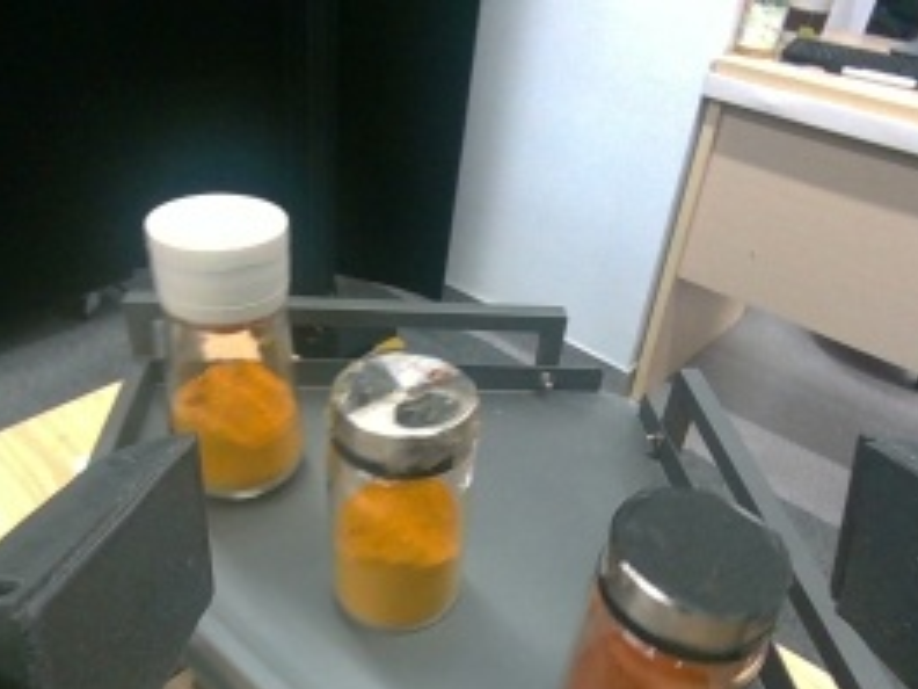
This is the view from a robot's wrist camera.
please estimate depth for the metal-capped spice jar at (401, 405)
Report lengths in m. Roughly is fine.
0.27
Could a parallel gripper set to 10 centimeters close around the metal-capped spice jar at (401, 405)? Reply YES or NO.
YES
